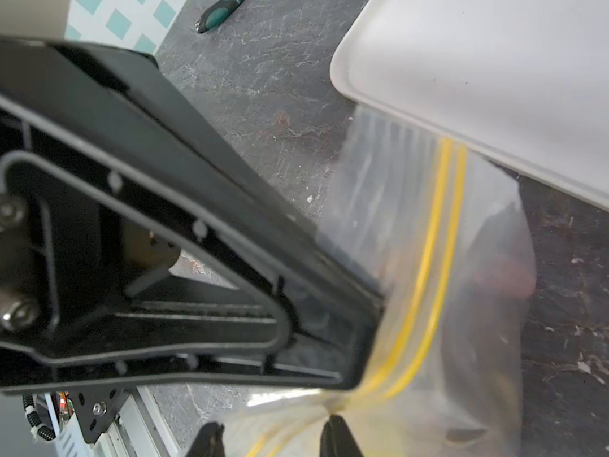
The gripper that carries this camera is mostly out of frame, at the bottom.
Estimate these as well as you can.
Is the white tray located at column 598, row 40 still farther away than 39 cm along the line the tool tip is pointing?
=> no
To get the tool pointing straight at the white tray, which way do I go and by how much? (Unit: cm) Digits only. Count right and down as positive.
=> (18.6, -8.4)
